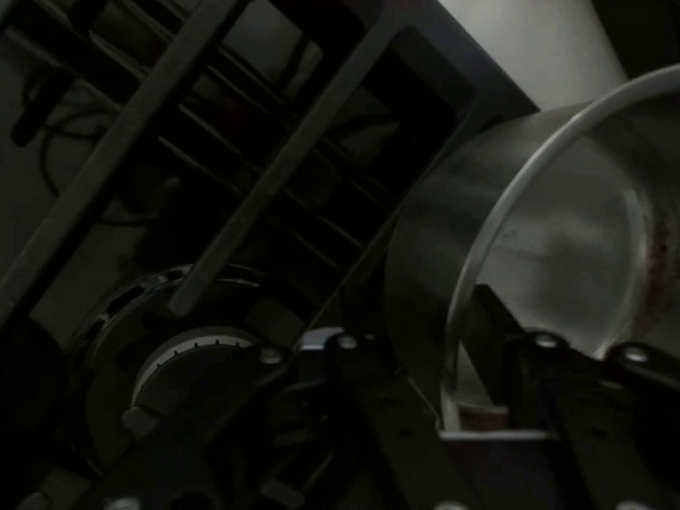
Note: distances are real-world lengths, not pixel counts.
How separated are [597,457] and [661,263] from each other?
17.7 centimetres

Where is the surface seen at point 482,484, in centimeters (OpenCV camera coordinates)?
(2.3, 3.8, 8.6)

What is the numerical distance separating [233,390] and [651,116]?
160 mm

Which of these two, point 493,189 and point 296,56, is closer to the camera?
point 493,189

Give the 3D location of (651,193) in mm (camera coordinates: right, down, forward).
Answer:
(126, -25, 216)

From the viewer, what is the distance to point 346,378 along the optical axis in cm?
11.2

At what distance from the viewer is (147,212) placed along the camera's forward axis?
0.803ft

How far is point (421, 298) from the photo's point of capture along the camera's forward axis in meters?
0.17

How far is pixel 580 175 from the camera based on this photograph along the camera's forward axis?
218 millimetres

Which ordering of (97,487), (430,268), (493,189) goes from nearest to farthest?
(97,487)
(493,189)
(430,268)

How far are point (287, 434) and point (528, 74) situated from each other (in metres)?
0.21

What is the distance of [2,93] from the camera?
0.21m

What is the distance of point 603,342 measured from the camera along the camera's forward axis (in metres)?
0.24

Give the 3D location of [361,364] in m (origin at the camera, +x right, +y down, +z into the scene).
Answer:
(0.005, 0.024, 0.116)

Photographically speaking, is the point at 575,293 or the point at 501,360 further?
the point at 575,293

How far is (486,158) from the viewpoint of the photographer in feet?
0.54

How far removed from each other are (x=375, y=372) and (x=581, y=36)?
220mm

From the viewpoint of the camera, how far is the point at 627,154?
0.679ft

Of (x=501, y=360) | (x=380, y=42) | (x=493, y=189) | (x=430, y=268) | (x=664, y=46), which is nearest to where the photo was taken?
(x=501, y=360)

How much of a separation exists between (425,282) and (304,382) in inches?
2.68

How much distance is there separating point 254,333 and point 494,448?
184 mm

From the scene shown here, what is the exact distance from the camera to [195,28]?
176 mm

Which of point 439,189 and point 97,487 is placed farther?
point 439,189
